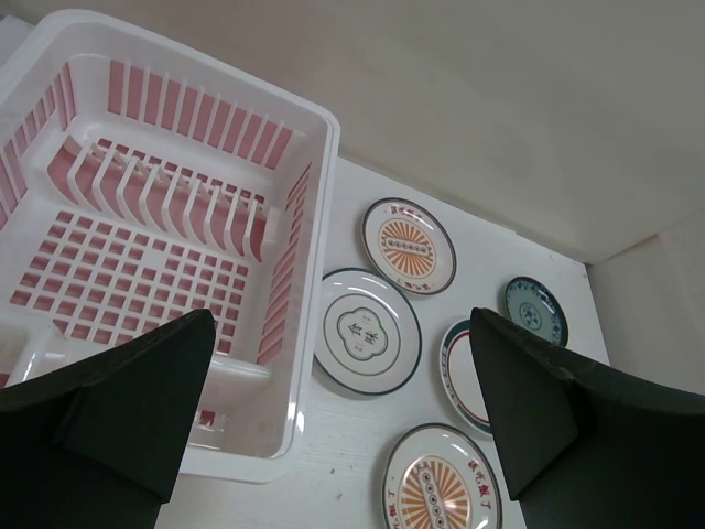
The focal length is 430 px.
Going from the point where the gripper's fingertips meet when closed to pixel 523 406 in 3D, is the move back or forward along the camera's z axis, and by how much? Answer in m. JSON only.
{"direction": "back", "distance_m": 0.046}

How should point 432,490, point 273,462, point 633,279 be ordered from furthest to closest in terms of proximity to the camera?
1. point 633,279
2. point 432,490
3. point 273,462

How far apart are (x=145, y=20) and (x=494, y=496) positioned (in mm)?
780

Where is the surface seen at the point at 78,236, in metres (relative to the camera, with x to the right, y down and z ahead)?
(-0.299, -0.037, 0.461)

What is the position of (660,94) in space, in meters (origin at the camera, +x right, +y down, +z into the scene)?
(0.434, -0.251, 0.607)

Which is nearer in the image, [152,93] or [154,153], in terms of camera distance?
[152,93]

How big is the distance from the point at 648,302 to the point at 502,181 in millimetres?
396

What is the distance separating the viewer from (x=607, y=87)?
1.983 ft

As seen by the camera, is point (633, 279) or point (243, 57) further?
point (633, 279)

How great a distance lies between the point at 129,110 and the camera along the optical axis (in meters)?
0.526

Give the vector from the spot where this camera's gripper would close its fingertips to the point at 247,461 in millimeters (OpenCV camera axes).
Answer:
(-74, 124, 166)

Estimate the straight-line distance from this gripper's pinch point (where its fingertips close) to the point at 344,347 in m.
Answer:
0.428

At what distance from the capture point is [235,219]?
521 millimetres

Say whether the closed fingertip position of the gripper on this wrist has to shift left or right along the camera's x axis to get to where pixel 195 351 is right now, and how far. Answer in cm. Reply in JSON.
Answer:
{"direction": "left", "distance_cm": 4.4}

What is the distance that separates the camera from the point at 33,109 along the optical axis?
408 mm

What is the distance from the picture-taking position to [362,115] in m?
0.675

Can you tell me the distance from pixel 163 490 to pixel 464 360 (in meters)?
0.583

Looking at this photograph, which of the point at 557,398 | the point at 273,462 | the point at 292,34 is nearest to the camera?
the point at 557,398

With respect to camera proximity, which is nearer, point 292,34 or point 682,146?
point 292,34

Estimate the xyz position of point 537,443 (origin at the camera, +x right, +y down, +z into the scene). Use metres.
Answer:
(0.041, 0.039, 0.096)

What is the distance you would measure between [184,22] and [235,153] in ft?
0.599

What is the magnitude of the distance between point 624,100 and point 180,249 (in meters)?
0.649

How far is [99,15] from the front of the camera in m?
0.443

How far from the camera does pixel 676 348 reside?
77.8 centimetres

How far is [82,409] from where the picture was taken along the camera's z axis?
8.0 centimetres

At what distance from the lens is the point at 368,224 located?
680 mm

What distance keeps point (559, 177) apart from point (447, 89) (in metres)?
0.280
